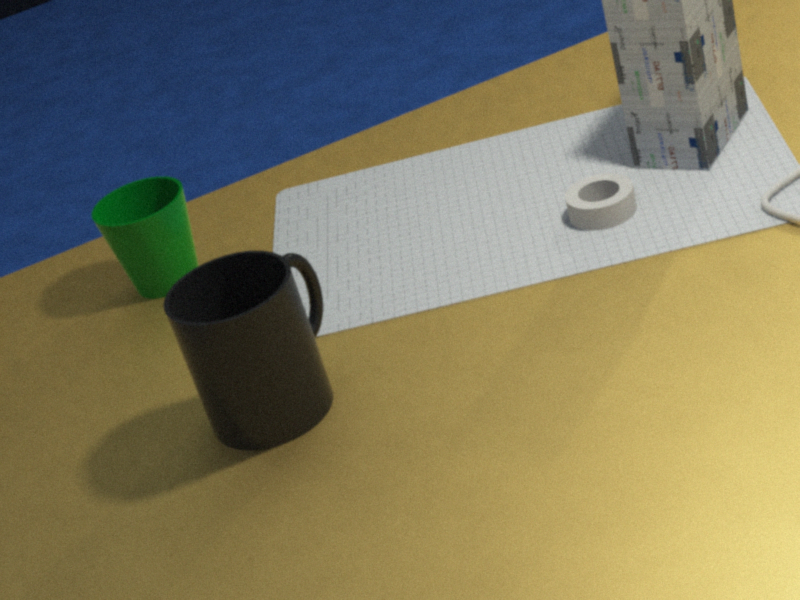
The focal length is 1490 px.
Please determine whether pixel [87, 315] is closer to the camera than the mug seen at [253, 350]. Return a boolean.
false

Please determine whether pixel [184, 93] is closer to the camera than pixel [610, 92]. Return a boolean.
false

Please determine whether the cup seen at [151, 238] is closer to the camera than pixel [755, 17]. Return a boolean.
true

